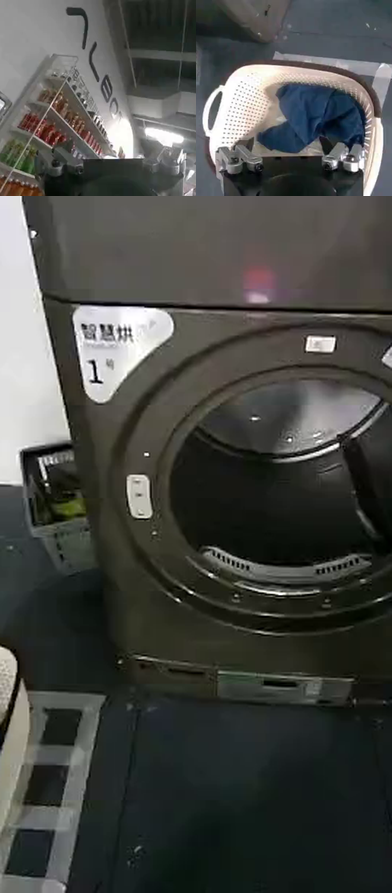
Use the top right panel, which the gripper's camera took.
<question>Is point (383,105) nearer to the camera than point (252,63), or the other way round?</question>
<answer>point (252,63)</answer>
<question>Looking at this photo, is point (269,28) farther from the camera than point (381,71)? Answer yes or no.</question>
<answer>yes</answer>
<question>Range to point (269,22)? Measure in cm. No need to be exact. Digits only.</question>
<answer>64</answer>
<question>Any idea how far point (383,105) is from point (269,28)? Measure in cm. No need to be exact. Digits only.</question>
<answer>47</answer>
<question>Find the distance between point (252,63) and point (381,71). Measure in cm. No need to be exact. Digits only.</question>
<answer>39</answer>
